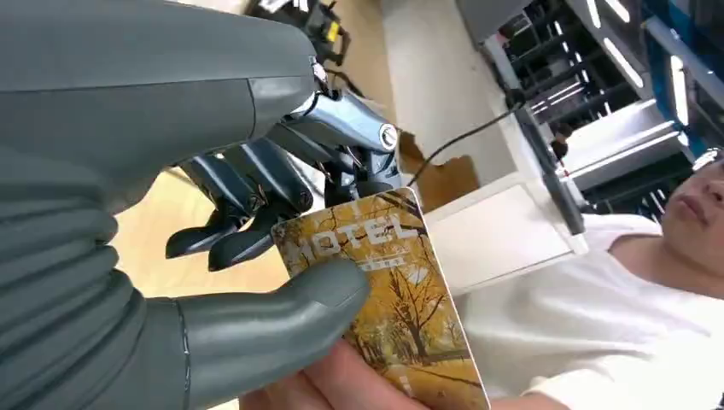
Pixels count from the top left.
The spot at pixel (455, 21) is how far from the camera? 34.9 in.
